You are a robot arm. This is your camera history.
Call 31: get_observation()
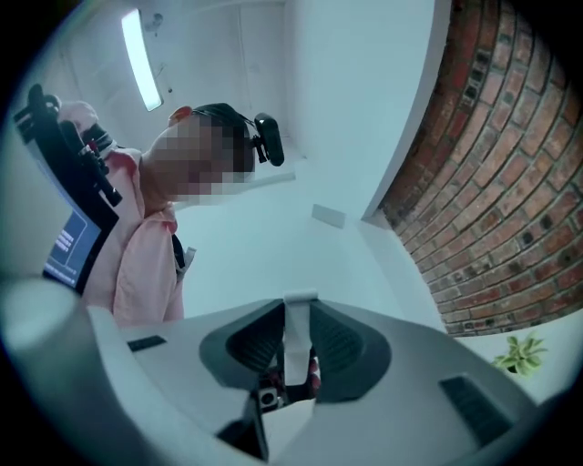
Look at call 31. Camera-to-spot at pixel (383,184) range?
21.2 inches
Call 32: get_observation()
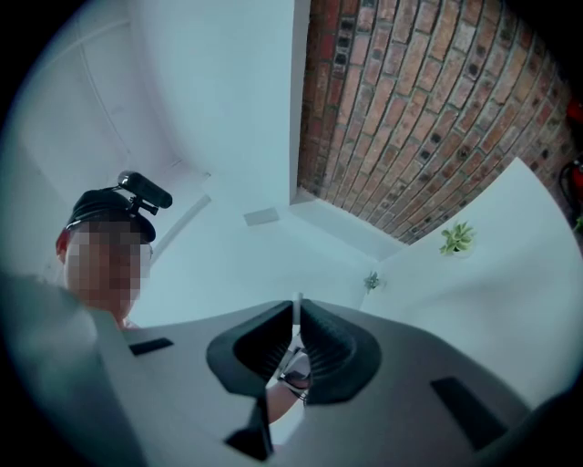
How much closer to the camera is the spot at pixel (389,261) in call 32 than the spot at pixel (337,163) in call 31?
6.5 inches
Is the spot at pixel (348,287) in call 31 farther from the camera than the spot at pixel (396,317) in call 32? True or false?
True
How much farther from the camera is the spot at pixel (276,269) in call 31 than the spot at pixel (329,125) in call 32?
10.5 inches
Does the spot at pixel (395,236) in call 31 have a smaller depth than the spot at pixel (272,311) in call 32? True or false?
False
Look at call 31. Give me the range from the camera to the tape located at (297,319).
4.0 inches
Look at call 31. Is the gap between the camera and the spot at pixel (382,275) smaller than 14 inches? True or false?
False
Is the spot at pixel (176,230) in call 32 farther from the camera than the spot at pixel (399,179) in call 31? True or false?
True
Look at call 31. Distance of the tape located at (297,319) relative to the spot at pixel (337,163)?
33.5 inches
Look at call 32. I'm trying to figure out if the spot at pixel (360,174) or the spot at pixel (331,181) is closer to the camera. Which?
The spot at pixel (360,174)
